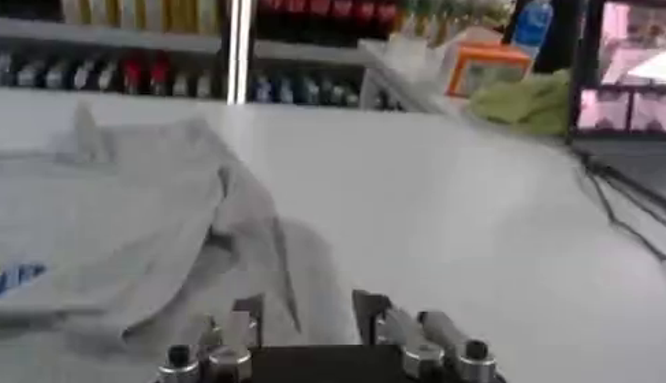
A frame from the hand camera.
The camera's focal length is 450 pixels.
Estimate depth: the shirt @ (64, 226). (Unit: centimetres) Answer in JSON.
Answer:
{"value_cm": 35.4}
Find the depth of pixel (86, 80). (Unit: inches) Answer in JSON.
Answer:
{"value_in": 51.4}
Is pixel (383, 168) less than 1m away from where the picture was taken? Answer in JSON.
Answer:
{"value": true}
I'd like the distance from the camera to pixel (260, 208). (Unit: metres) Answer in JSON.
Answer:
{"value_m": 0.428}
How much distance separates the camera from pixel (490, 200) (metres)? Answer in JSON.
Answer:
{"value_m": 0.528}
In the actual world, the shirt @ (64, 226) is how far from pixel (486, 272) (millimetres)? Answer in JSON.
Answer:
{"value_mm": 359}
